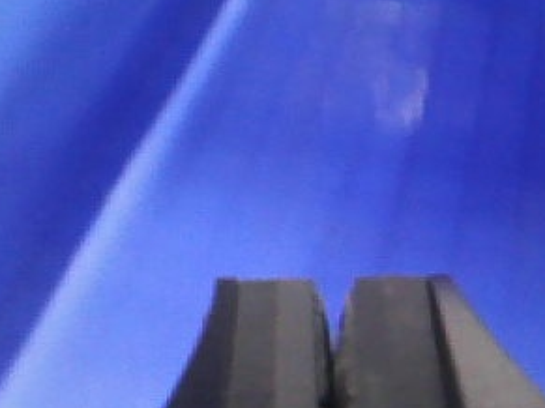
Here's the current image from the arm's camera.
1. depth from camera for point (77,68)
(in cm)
approximately 52 cm
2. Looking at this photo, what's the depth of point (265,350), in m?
approximately 0.10 m
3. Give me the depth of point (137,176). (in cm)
approximately 54 cm
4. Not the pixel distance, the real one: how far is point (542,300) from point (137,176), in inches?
approximately 9 in
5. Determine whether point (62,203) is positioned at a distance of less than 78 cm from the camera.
yep
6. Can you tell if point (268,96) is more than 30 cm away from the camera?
yep
